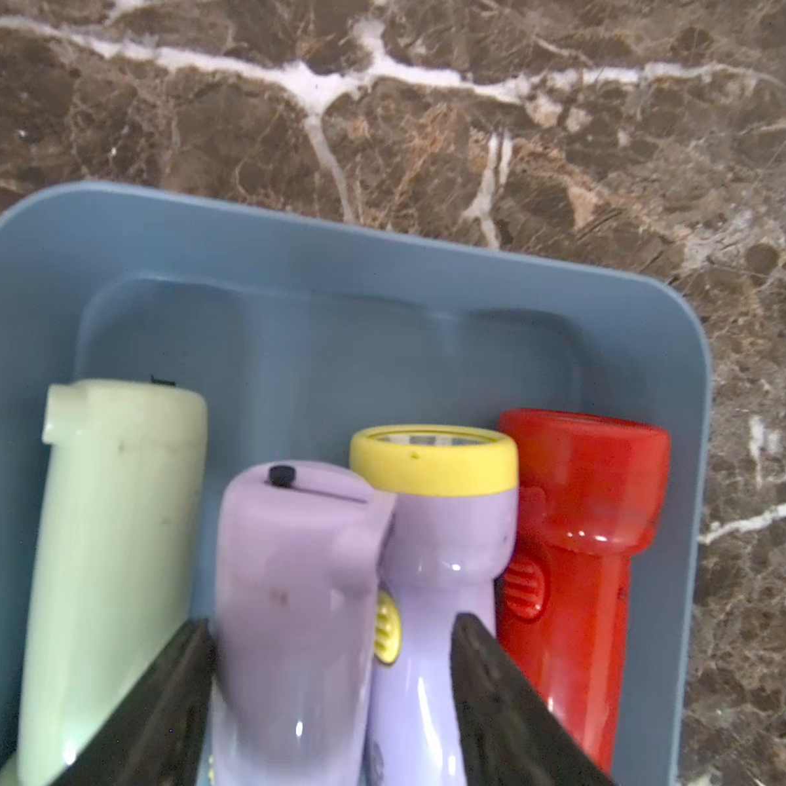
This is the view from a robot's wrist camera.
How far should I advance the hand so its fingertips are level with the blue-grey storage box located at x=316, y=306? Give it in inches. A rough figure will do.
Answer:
3 in
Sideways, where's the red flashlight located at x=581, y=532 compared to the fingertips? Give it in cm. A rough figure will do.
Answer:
Right: 7 cm
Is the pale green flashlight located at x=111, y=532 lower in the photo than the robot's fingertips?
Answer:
No
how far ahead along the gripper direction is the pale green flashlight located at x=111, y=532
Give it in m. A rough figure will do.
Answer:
0.01 m
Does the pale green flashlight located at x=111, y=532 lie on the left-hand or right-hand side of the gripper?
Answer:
Left
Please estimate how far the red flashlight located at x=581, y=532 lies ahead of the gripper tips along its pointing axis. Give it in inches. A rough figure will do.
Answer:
1 in
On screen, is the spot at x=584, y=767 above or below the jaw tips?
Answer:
Below
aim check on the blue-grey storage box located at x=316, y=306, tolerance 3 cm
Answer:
No
